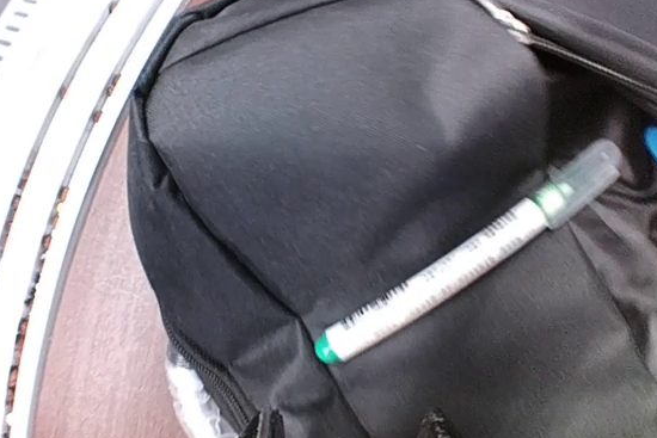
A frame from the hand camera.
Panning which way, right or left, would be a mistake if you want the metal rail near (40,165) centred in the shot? Right
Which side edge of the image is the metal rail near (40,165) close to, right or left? Left
